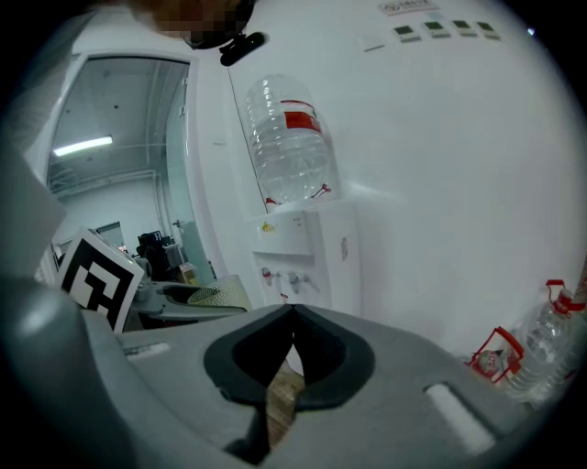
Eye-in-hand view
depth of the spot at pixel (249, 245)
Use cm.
It's roughly 45.2cm from the lens.

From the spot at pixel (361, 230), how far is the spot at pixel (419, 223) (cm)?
They're about 20.3cm apart.

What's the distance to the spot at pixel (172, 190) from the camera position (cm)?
That's 107.9cm.

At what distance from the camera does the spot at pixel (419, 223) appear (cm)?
Around 36.2cm.

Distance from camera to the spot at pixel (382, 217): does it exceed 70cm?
no

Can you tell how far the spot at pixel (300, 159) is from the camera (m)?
Roughly 0.349m.

